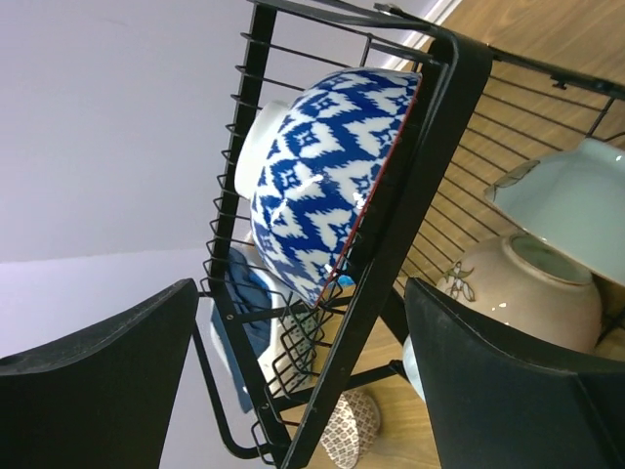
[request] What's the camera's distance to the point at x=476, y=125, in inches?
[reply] Looks like 15.6 in.
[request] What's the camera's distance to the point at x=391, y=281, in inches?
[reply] Looks like 6.7 in.
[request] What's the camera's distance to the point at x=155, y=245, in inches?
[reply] Looks like 37.0 in.
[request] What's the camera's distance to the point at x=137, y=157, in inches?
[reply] Looks like 23.6 in.
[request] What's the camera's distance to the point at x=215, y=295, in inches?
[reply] Looks like 14.8 in.
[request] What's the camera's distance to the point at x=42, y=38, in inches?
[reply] Looks like 15.0 in.
